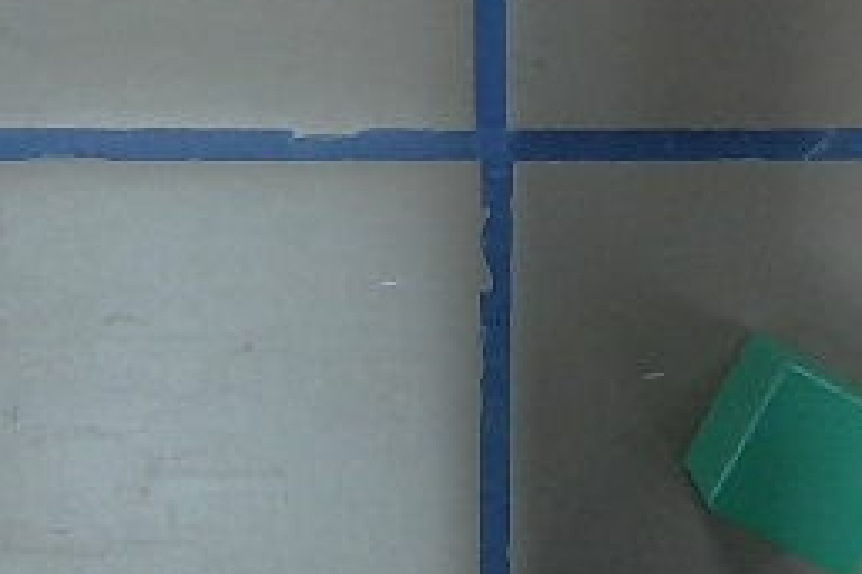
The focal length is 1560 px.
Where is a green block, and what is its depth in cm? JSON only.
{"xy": [793, 458], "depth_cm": 45.0}
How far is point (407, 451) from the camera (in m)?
0.498
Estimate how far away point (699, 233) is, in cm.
49.4
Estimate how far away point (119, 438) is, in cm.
49.4
